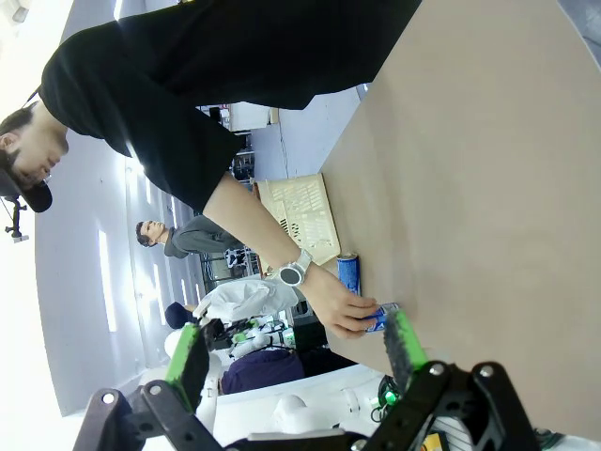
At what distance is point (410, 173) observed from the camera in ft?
1.760

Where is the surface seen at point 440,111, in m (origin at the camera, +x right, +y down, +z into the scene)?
(0.197, -0.168, 0.422)

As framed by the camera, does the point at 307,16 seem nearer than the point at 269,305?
Yes

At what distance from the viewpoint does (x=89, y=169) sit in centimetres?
310.1

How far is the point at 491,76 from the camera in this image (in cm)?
31.3

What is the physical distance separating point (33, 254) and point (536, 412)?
267.9 cm

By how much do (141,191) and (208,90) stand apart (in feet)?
15.003

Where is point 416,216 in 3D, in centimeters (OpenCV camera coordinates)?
(19.5, -2.6, 54.2)

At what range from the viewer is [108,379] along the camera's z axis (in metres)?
2.615

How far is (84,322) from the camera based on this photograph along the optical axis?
2.475 m

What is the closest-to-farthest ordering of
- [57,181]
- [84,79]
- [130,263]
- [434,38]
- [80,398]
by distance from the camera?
[434,38]
[84,79]
[80,398]
[57,181]
[130,263]

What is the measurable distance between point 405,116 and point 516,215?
263 millimetres

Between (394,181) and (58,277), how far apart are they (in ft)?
8.724

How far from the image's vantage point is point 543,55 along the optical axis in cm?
23.5

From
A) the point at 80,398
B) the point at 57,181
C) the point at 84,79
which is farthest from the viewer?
the point at 57,181

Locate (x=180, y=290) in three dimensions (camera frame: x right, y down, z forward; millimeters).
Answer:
(-2003, 989, 5365)

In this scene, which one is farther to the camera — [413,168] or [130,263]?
[130,263]

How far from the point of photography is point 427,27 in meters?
0.394

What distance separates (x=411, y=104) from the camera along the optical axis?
486mm

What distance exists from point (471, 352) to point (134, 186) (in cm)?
486.8

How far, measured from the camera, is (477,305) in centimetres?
41.4

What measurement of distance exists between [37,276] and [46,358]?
578mm

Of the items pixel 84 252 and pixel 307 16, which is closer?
pixel 307 16
